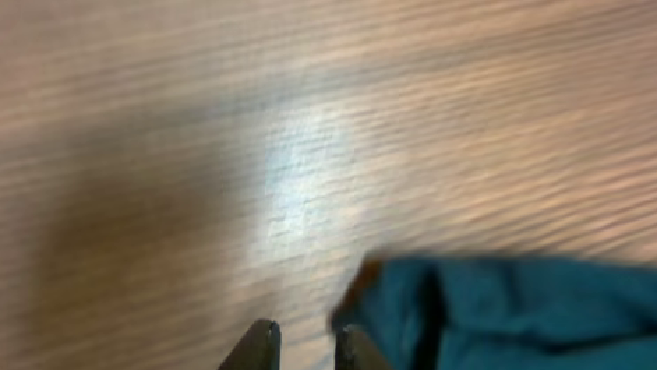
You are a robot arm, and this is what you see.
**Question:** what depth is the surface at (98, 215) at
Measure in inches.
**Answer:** 5.5 in, roughly.

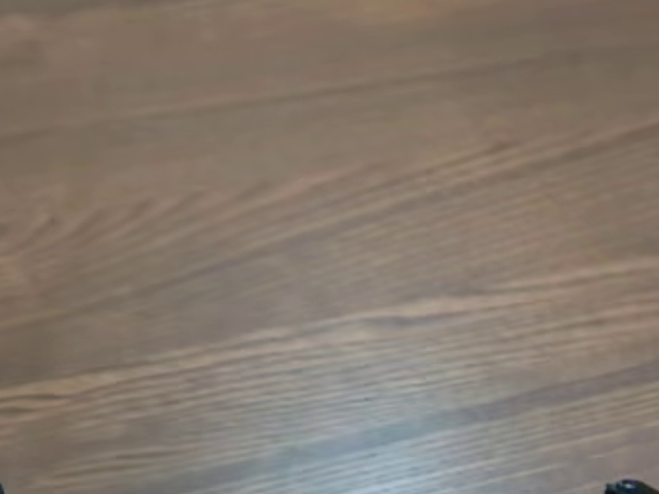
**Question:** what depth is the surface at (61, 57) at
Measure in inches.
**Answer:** 20.4 in, roughly.

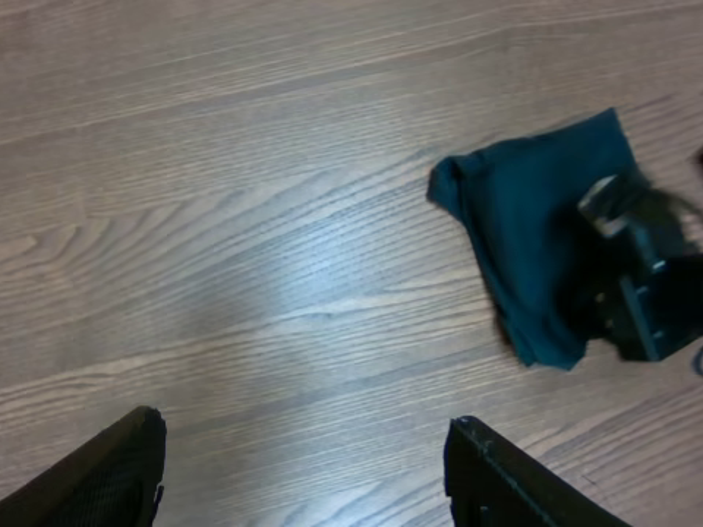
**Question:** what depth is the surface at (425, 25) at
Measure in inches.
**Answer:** 18.8 in, roughly.

